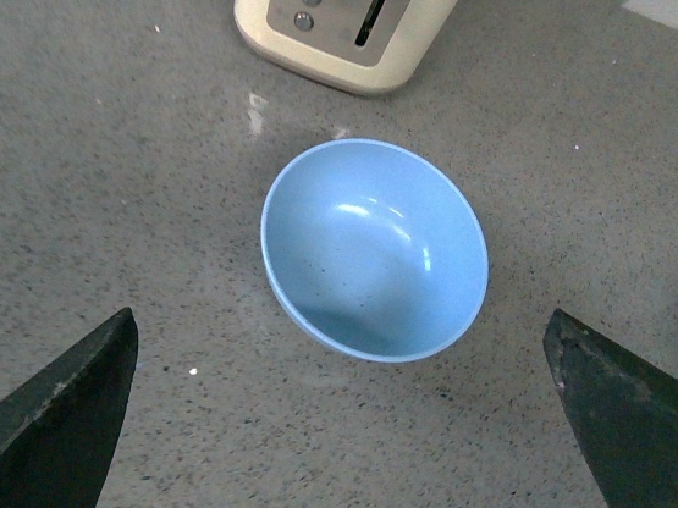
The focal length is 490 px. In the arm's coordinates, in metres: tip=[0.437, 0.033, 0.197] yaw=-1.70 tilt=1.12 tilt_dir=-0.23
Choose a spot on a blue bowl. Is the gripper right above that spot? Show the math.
Blue bowl: pixel (373, 247)
Spot straight below the gripper: (228, 459)
Error right in the image ≈ 0.084 m
Error up in the image ≈ 0.131 m
Image right, in the arm's axes = (cos(yaw), sin(yaw)) = (cos(-1.70), sin(-1.70)) = (-0.129, -0.992)
Image up, in the arm's axes = (-sin(yaw), cos(yaw)) = (0.992, -0.129)
Move = error right × image right + error up × image up = 0.084 × (-0.129, -0.992) + 0.131 × (0.992, -0.129) = (0.119, -0.100) m
Target = tip + move = (0.437, 0.033) + (0.119, -0.100) = (0.556, -0.067) m
Distance to move = √(0.119² + (-0.100)²) = 0.155 m
Lined up (within 0.02 m)? 0.155 ≥ 0.02, so no
